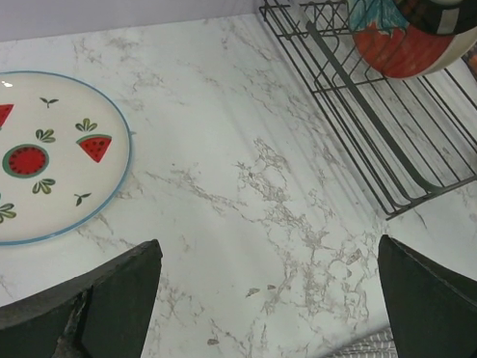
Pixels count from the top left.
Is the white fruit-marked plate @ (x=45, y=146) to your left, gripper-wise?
yes
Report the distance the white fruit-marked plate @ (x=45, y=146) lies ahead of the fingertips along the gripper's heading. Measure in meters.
0.218 m
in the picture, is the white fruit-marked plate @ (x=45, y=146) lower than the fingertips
no
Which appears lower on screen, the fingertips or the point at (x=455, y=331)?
the point at (x=455, y=331)
